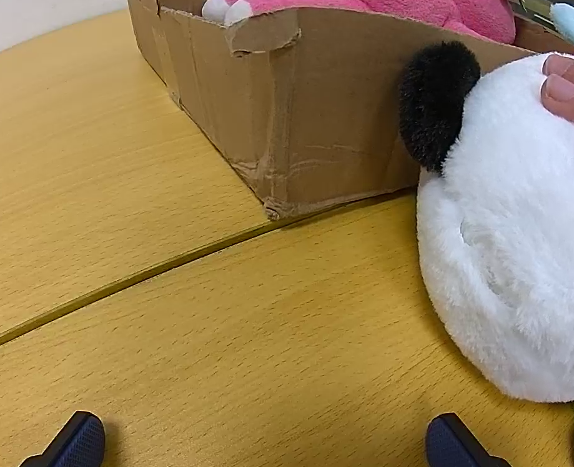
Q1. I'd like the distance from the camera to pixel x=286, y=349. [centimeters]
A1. 16.0cm

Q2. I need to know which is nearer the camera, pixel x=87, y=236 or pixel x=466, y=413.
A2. pixel x=466, y=413

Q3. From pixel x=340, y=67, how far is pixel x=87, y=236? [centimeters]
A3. 16.6cm

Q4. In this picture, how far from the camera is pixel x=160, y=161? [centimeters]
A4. 25.8cm

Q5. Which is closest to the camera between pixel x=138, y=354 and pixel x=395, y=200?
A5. pixel x=138, y=354

